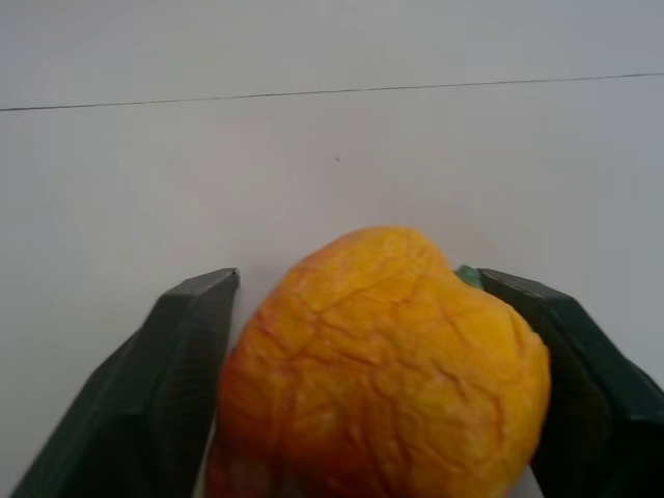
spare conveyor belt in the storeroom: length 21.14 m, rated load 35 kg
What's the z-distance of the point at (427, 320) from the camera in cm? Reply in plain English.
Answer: 6.3 centimeters, roughly.
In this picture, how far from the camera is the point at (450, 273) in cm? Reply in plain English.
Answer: 7.5 centimeters from the camera.
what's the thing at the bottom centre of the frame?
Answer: It's a wrinkled, shiny orange-yellow item that looks like a fruit or vegetable.
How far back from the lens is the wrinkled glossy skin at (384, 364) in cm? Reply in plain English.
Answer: 5.9 centimeters.
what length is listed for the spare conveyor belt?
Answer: 21.14 m
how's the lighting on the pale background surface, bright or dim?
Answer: Fairly dim and greyish
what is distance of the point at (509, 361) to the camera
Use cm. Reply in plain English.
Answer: The point at (509, 361) sits about 6.1 centimeters away.
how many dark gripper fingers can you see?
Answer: There are two dark gripper fingers.
